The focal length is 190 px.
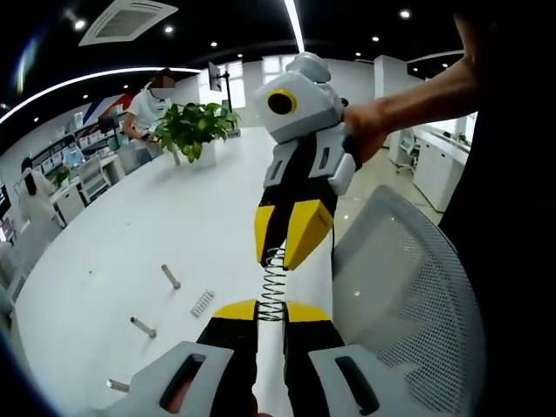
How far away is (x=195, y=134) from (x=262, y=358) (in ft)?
2.495

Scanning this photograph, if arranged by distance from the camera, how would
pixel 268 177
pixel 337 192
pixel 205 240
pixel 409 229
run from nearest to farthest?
pixel 337 192 < pixel 268 177 < pixel 409 229 < pixel 205 240

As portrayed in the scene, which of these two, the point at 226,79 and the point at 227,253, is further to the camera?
the point at 226,79

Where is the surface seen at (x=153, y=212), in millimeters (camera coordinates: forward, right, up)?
(501, -404, -8)

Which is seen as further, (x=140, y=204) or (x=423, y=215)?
(x=140, y=204)

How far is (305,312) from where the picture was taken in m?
0.084

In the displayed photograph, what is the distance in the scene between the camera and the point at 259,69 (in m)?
4.506

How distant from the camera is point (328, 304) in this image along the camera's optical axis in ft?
0.824

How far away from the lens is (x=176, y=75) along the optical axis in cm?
441.2

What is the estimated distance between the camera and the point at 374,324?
0.214m

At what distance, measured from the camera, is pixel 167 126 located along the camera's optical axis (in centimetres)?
61.1

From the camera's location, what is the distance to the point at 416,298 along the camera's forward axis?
0.563 ft

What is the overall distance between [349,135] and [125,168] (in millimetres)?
2534

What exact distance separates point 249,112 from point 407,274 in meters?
5.860

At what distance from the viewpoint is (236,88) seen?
4.872 m

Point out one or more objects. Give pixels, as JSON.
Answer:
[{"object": "spring", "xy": [272, 283]}, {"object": "mesh chair", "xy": [408, 288]}]

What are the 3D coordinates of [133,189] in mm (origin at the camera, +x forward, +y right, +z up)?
(691, -693, 100)

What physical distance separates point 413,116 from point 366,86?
17.905ft
